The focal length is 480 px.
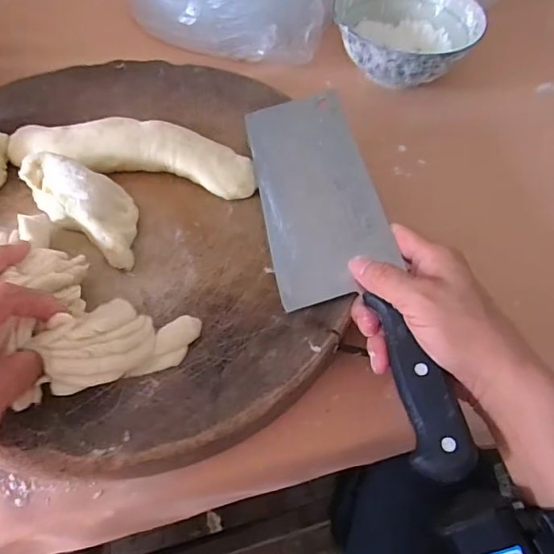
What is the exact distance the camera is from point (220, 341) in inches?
11.69

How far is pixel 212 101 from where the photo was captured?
41.6 cm

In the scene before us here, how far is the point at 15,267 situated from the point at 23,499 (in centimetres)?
13.2

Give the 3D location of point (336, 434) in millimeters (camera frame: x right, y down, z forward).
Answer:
(39, 105, 321)

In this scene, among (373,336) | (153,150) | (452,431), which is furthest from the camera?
(153,150)

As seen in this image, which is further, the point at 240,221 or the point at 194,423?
the point at 240,221

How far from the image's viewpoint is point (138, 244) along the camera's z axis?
329 millimetres

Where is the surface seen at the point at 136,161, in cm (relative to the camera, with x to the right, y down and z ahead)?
(-10.4, -8.6, 35.7)

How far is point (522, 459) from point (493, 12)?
2.003ft

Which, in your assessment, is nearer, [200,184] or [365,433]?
[365,433]

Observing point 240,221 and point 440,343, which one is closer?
point 440,343

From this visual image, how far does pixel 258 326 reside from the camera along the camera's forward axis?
30.3cm

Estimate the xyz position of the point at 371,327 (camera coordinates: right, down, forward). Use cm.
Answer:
(5.8, 3.1, 29.4)

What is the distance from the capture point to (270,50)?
504mm

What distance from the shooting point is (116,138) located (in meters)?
0.360

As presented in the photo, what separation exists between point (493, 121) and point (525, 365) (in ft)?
1.369

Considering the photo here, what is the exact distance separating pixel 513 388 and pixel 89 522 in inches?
9.70

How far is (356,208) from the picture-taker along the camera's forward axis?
13.03 inches

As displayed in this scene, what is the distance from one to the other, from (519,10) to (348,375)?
0.554 m

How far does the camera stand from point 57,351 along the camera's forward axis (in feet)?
0.849

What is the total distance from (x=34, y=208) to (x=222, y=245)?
0.140 metres

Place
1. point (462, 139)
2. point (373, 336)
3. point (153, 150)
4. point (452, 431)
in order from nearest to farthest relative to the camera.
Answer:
point (452, 431) → point (373, 336) → point (153, 150) → point (462, 139)

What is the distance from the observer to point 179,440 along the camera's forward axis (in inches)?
10.24
